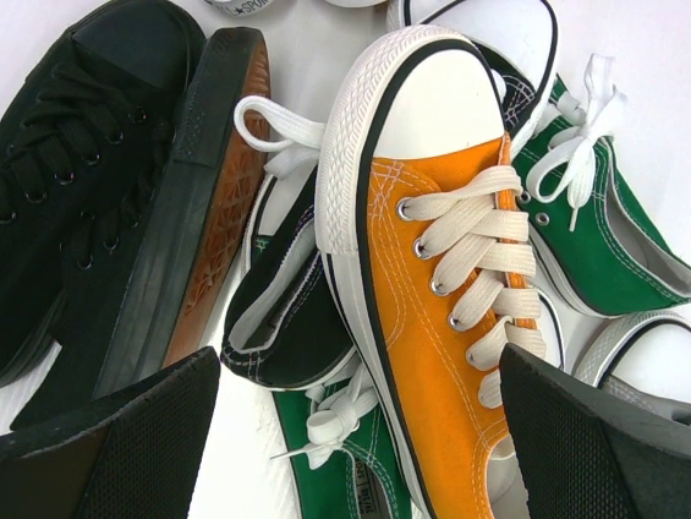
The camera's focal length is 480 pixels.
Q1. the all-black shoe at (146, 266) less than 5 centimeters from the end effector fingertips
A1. No

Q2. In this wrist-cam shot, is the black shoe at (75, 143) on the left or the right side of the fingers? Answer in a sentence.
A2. With respect to the fingers, the black shoe at (75, 143) is located on the left.

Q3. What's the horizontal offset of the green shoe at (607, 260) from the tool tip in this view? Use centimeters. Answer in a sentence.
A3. The arm's lateral step to align the jaws with the green shoe at (607, 260) is 15.0 centimeters to the right.

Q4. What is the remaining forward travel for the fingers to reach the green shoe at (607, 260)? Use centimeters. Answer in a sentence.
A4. Counting only the direction the gripper points, the green shoe at (607, 260) is ahead of the jaw tips by 11.7 centimeters.

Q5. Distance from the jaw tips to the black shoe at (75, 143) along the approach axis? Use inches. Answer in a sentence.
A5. The remaining forward travel before the fingers are even with the black shoe at (75, 143) is 5.1 inches.

